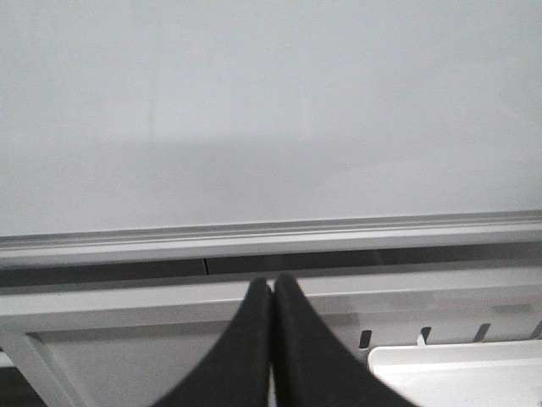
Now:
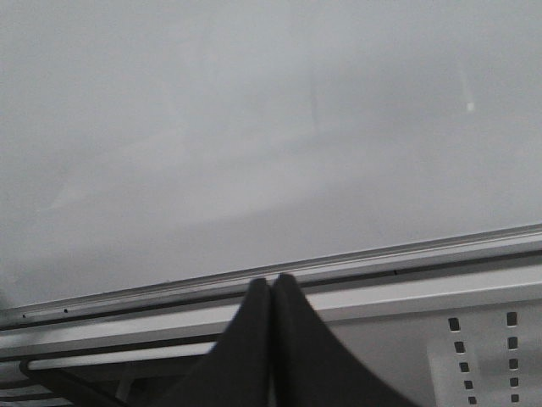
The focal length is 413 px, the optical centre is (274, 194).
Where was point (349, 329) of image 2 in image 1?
[132, 335]
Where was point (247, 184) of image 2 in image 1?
[4, 81]
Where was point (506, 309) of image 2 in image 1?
hidden
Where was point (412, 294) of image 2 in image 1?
[211, 291]
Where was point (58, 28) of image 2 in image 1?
out of view
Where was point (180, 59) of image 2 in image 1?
out of view
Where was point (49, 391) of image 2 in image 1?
out of view
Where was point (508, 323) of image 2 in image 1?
hidden
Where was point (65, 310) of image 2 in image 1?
out of view
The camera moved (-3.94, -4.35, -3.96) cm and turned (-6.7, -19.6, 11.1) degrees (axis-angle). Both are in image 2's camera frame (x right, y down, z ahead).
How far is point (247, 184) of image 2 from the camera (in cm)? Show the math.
Match in image 1: (4, 81)
Lens distortion: small
Corrected for the turn = (4, 81) rotated by (6.7, 19.6, -11.1) degrees = (151, 84)
Disparity in y = 84 - 184 = -100 px
Pixels from centre = 84 - 194 = -110 px
Depth = (focal length * move down - pixels from centre * move ahead) / disparity = (413 * (-4.35) - (-110) * (-3.96)) / (-100) = (-1796.55 - 435.6) / (-100) = -2232.15 / (-100) = 22.3 cm
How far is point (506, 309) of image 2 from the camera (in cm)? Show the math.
Match in image 1: hidden, so can't triangulate
Depth ≈ 30.2 cm
